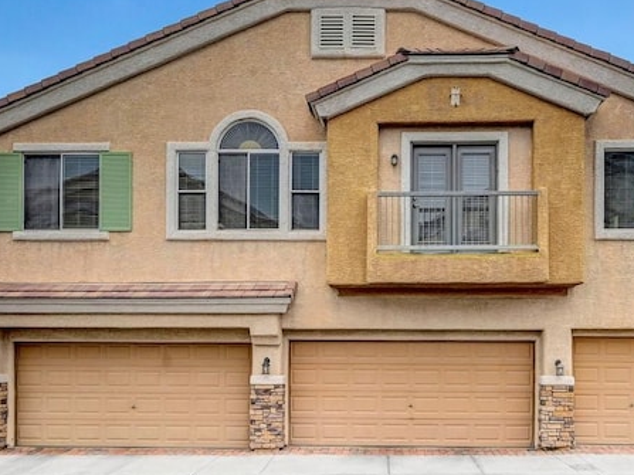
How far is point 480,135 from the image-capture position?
11971 mm

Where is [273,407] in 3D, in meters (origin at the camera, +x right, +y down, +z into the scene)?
(-0.77, 3.01, 12.24)

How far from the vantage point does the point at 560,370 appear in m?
11.9

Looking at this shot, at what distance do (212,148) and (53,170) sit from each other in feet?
9.93

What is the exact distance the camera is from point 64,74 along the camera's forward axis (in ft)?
42.5

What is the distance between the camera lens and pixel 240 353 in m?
12.7

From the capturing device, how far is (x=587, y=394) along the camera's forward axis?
12.1 meters

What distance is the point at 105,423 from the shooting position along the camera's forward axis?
12.9 meters

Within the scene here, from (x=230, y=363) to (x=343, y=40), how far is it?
6354 millimetres

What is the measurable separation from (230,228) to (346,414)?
400 cm

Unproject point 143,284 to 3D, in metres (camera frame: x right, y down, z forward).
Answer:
(-3.12, 0.85, 12.66)

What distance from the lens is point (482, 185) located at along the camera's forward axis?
39.5ft

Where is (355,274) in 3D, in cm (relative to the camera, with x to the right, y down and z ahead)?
(67, 64, 1189)

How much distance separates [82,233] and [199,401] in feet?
12.3

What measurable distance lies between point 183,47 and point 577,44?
23.8 feet

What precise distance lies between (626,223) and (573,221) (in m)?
1.33

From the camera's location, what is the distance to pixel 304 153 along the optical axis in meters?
12.6

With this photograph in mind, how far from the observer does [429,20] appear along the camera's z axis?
506 inches
